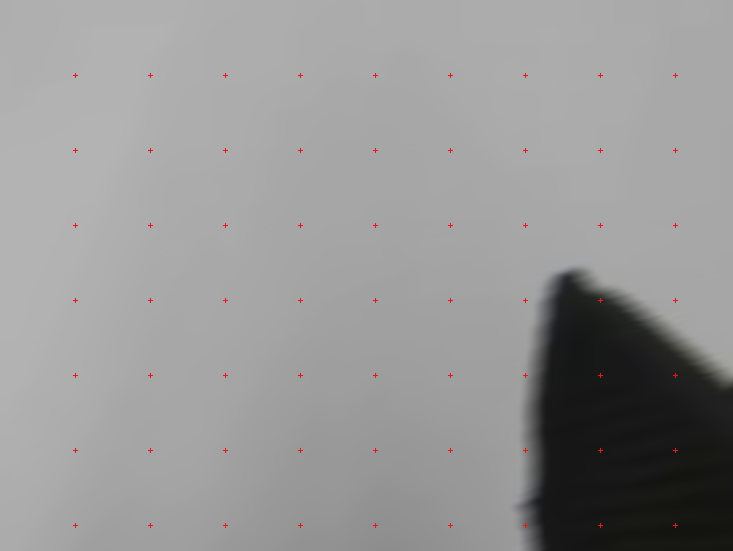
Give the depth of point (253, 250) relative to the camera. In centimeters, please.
39.8
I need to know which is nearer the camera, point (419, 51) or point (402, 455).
point (402, 455)
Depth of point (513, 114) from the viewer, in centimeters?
44.4
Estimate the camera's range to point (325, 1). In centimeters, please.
45.4
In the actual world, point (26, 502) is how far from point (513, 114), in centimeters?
19.8
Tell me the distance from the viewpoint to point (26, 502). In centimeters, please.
34.7
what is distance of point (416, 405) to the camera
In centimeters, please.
38.3
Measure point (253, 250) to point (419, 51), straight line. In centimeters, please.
10.0
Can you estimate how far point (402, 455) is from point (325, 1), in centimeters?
16.2
